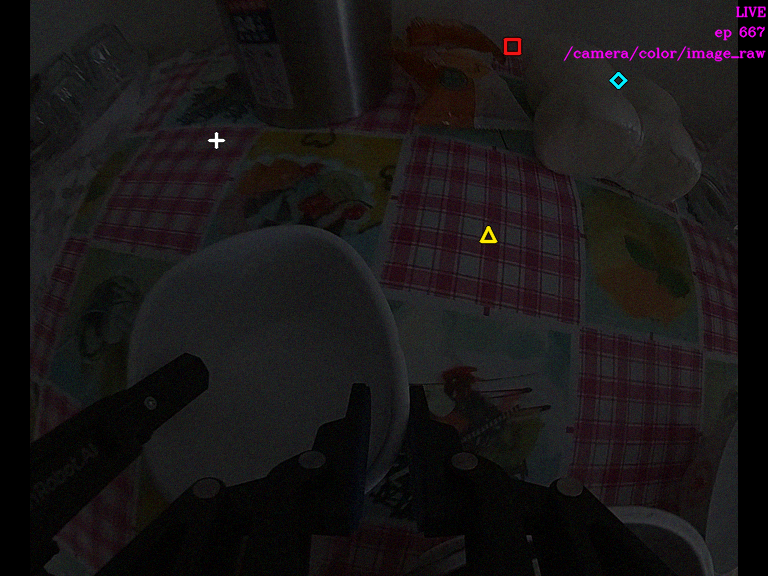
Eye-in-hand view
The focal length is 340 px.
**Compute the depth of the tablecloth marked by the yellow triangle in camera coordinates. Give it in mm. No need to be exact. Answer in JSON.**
{"answer_mm": 202}

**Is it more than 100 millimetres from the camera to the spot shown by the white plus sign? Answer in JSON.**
{"answer": true}

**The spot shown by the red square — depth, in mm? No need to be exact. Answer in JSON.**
{"answer_mm": 309}

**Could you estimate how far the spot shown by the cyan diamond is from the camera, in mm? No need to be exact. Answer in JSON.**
{"answer_mm": 186}

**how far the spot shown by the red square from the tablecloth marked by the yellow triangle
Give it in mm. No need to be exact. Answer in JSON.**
{"answer_mm": 286}

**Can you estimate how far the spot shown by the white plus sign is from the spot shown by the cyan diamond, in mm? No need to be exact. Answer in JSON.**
{"answer_mm": 329}

